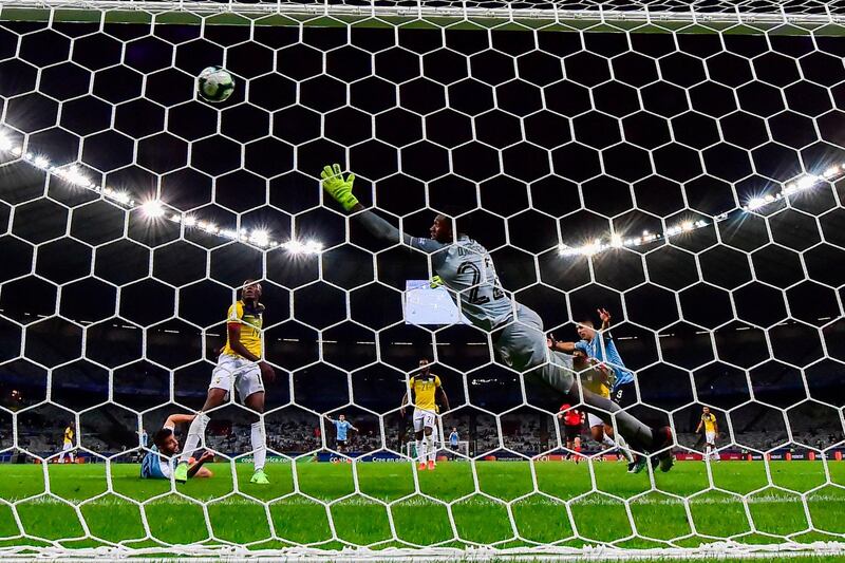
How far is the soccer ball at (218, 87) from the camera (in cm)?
373.0
